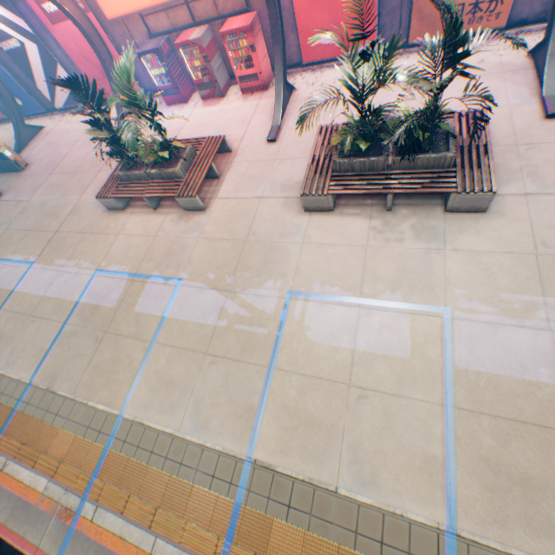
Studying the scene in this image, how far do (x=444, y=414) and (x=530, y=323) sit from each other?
7.06ft

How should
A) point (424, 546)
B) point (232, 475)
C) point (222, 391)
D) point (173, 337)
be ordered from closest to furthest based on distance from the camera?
1. point (424, 546)
2. point (232, 475)
3. point (222, 391)
4. point (173, 337)

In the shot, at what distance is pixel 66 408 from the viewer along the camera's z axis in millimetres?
6277

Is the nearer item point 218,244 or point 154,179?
point 218,244

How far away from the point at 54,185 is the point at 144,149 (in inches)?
274

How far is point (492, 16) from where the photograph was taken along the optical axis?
8.09 meters

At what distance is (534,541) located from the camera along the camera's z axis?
11.5ft

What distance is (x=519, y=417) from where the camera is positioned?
4.10 metres

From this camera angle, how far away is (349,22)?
9.01 meters

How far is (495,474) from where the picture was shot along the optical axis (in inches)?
153

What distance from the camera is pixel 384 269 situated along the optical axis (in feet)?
19.1

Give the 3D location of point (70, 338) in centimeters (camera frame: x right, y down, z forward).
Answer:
(-538, 159, 722)

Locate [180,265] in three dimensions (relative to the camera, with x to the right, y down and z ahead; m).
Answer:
(-2.59, -0.31, 7.43)

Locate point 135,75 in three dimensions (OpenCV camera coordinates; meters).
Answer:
(-6.41, -9.12, 12.55)

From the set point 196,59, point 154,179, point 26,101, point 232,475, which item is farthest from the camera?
point 26,101

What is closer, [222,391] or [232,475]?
[232,475]

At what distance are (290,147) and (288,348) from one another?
6249mm

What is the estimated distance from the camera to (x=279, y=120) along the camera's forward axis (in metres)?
9.17

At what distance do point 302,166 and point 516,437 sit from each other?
7401 millimetres

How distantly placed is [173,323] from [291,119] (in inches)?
299

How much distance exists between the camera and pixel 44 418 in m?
6.30

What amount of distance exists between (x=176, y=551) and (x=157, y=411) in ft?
7.23

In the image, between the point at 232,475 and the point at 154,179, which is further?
the point at 154,179
